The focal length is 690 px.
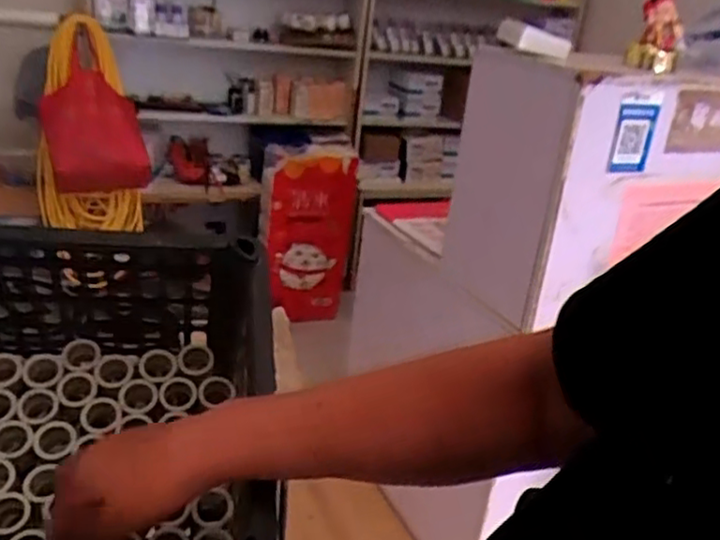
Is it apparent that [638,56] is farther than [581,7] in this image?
No

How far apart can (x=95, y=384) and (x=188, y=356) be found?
0.269 ft

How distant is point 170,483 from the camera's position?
409 mm

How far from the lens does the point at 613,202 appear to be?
1.03 metres

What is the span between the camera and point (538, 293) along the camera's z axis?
103.7cm

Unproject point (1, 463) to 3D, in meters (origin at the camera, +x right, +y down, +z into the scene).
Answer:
(-0.285, 0.154, 0.547)

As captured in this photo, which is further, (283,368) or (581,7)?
(581,7)

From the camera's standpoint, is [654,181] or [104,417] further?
[654,181]

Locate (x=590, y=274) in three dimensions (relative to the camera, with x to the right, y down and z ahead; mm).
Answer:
(364, 7, 1088)

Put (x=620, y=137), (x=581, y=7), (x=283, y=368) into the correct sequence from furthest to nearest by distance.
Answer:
(x=581, y=7)
(x=620, y=137)
(x=283, y=368)

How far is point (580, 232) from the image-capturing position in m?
1.02

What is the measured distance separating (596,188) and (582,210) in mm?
37

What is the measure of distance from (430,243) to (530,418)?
44.98 inches

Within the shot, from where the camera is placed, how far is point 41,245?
51.3 centimetres

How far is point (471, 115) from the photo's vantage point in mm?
1129

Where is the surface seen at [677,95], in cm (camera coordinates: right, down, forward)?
(46.4, -25.6, 100.6)

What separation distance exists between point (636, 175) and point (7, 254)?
860mm

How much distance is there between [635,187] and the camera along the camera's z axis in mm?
1043

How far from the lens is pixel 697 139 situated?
1.06m

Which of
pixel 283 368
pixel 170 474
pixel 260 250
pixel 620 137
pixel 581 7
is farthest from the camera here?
pixel 581 7

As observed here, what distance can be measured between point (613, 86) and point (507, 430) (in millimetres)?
690

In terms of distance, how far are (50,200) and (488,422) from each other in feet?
8.28

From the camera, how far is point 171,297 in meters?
0.58
